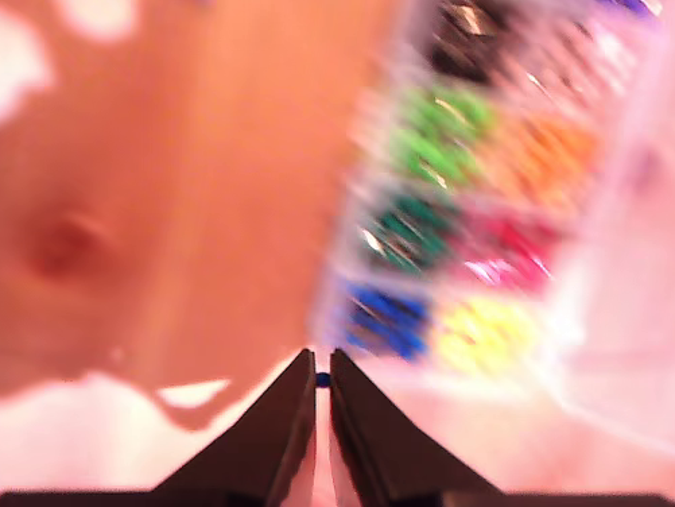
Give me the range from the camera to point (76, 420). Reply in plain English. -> The distance from the camera to point (76, 420) is 15.9 centimetres.
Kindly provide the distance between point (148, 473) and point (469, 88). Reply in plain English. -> A string stretched from point (148, 473) to point (469, 88) would measure 13.3 centimetres.
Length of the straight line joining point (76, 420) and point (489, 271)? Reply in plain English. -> The actual distance between point (76, 420) and point (489, 271) is close to 11.6 centimetres.
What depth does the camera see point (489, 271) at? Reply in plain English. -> Measured from the camera, point (489, 271) is 16.4 centimetres away.
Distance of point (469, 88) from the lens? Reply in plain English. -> Point (469, 88) appears at a camera distance of 14.9 centimetres.
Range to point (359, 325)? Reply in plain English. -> The range from the camera to point (359, 325) is 16.0 centimetres.
